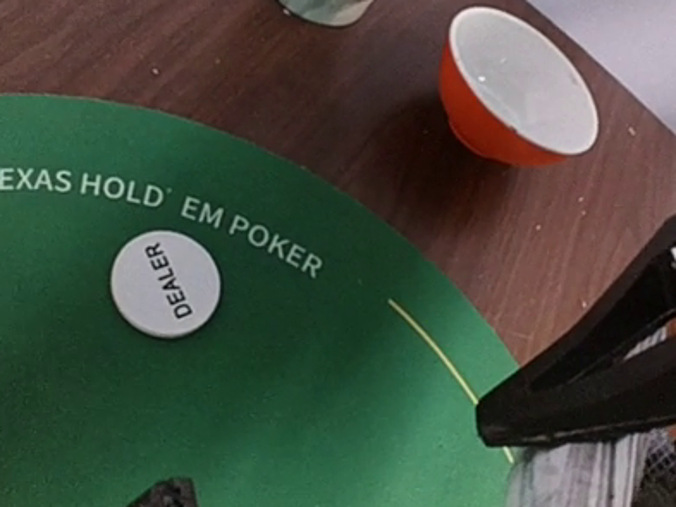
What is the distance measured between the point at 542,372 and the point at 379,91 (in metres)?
0.259

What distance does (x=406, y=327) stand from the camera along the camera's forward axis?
0.921 feet

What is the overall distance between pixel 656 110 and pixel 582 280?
1.112 ft

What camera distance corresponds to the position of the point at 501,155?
1.098 feet

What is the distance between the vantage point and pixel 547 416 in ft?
0.378

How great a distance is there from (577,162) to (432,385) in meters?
0.236

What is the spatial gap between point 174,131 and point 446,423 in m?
0.193

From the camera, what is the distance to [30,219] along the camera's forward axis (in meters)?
0.225

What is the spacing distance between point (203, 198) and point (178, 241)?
0.028m

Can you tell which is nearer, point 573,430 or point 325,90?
point 573,430

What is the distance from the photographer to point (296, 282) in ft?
0.874

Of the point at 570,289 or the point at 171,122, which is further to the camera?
the point at 570,289

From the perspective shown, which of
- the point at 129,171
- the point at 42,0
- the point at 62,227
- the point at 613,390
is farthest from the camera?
the point at 42,0

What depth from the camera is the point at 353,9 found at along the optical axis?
35.1cm

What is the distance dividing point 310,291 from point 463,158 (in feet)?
0.489

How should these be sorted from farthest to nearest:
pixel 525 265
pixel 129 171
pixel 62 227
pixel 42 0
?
pixel 525 265 → pixel 42 0 → pixel 129 171 → pixel 62 227

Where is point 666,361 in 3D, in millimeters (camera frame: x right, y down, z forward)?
(63, 22, 98)

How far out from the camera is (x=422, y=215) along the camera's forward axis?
1.051 ft

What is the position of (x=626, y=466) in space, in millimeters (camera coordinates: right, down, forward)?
(56, 43, 100)

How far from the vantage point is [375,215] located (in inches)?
11.97

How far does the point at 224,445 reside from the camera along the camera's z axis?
22.0 centimetres

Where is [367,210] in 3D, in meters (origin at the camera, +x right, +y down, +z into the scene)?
(0.015, -0.023, 0.303)

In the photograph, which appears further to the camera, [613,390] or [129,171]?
[129,171]
